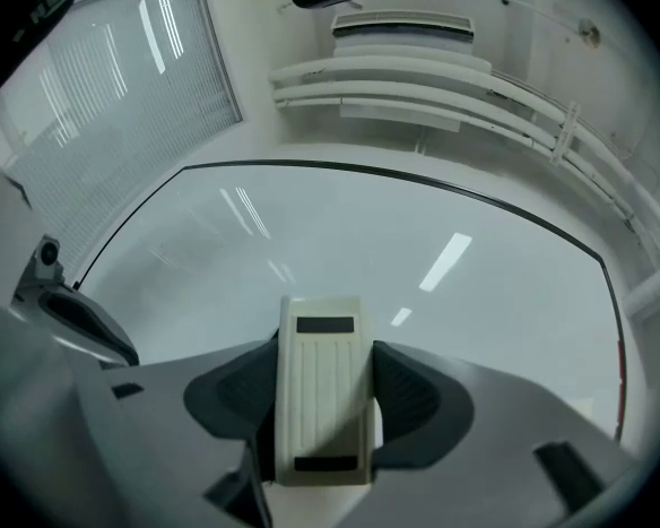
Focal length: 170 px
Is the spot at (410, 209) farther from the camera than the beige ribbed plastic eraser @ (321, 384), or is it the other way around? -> spot at (410, 209)
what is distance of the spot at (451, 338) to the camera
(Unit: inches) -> 4.7
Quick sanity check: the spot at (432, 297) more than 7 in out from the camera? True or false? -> false
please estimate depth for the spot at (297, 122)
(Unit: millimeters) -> 1308
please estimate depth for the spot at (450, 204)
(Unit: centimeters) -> 20.3
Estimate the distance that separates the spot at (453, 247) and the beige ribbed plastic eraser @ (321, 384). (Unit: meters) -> 0.185
